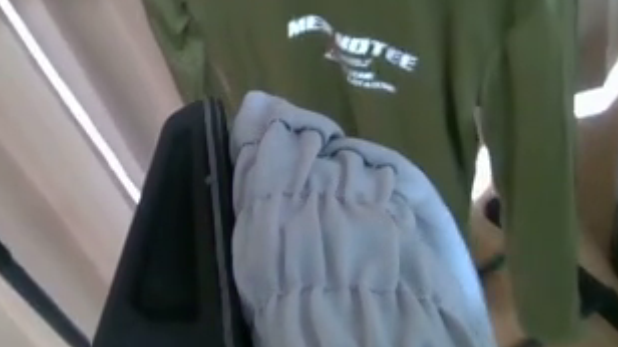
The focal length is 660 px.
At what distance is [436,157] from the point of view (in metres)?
0.751

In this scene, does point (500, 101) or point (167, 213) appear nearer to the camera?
point (167, 213)

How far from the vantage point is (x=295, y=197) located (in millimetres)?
96

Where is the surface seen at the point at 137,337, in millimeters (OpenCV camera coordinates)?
(-22, 21, 81)

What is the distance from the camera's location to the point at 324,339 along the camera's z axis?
7.8 centimetres

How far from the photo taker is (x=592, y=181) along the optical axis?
140.0cm

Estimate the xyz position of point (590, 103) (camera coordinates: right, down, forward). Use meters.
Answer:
(0.577, -0.150, 1.516)

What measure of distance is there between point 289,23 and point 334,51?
0.179 feet

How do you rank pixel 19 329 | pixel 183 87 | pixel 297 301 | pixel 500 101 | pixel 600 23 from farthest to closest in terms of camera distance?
pixel 600 23 > pixel 19 329 > pixel 183 87 > pixel 500 101 > pixel 297 301

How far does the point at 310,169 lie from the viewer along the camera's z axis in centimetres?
10.0

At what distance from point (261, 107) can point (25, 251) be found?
3.252 ft

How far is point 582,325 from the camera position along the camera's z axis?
1252mm

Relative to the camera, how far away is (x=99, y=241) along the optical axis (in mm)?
1112

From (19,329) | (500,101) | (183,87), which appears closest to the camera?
(500,101)

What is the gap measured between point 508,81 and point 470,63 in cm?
3.6

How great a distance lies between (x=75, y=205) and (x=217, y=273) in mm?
1010

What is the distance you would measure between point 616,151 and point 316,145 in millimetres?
1445

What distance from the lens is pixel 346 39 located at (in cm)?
67.7

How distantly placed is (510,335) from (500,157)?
64.9cm

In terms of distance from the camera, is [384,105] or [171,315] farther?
[384,105]

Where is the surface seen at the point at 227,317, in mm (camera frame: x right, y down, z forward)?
(-11, 18, 84)

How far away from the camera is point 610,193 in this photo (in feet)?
4.511

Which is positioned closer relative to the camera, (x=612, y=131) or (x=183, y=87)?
(x=183, y=87)
